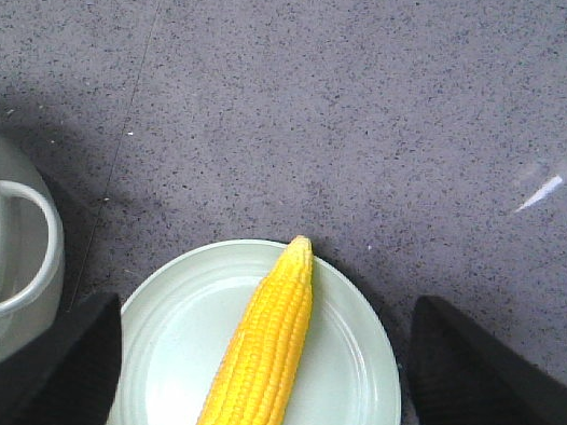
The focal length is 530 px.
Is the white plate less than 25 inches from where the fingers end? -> yep
